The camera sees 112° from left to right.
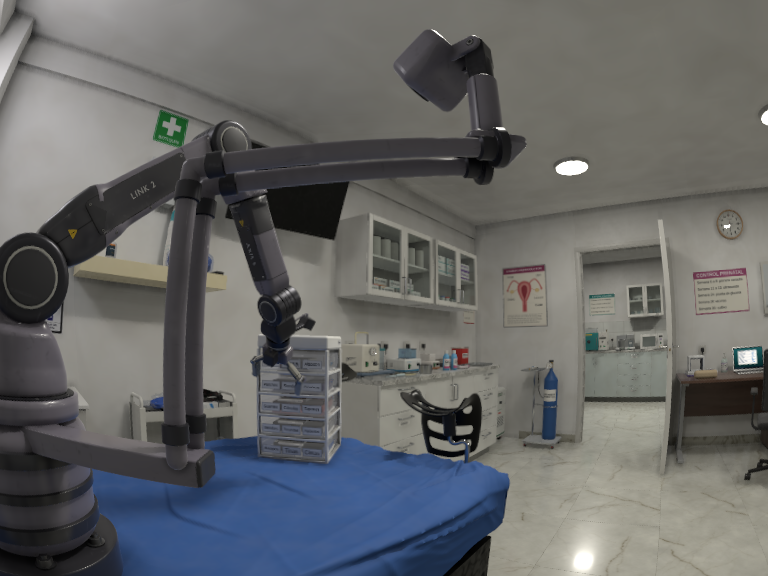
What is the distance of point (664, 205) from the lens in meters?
3.28

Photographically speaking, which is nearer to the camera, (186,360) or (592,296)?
(186,360)

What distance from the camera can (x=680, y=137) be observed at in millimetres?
2139

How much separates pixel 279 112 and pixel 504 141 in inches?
90.53

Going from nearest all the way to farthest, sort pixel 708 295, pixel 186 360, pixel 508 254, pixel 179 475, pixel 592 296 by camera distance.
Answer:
pixel 179 475 → pixel 186 360 → pixel 708 295 → pixel 508 254 → pixel 592 296

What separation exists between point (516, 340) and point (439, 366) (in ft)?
4.39

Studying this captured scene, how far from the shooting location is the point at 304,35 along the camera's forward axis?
61.98 inches

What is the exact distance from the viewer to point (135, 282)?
161.8 centimetres

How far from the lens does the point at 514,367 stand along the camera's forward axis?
417.9 cm

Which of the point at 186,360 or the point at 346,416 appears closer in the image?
the point at 186,360

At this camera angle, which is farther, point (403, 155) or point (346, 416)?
point (346, 416)

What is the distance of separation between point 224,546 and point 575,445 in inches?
156.70

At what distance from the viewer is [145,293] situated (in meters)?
1.72

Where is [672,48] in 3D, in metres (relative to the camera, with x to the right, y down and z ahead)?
(1.447, -1.201, 1.343)

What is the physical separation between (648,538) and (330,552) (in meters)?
2.06

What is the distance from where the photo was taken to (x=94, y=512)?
30.4cm

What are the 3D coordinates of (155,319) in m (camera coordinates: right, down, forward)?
(-1.153, 0.159, 1.758)

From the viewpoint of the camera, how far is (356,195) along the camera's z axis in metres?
3.04

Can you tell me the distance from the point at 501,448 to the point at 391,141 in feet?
13.00

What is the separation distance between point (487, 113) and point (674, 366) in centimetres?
397.0

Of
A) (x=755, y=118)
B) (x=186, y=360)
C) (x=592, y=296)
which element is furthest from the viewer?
(x=592, y=296)

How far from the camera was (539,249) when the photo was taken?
414.6 centimetres

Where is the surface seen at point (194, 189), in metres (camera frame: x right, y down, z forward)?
(-0.153, -0.079, 0.286)
